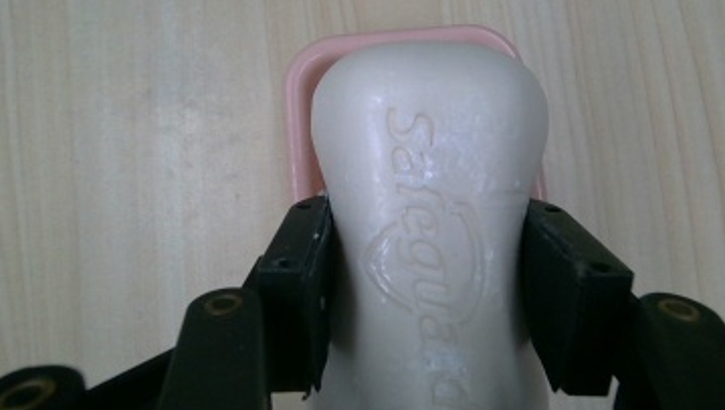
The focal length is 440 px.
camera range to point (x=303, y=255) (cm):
7
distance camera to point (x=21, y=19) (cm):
19
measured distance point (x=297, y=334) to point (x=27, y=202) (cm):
17
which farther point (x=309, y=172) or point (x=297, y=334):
point (x=309, y=172)
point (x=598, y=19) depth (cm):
18
